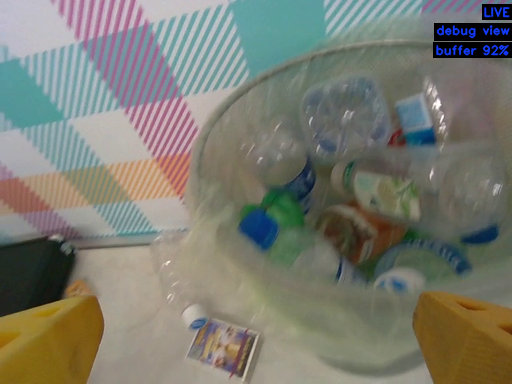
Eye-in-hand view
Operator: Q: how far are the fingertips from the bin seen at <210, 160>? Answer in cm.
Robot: Looks like 17.6 cm.
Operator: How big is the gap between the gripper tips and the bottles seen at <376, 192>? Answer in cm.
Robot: About 18.8 cm from the bottles seen at <376, 192>.
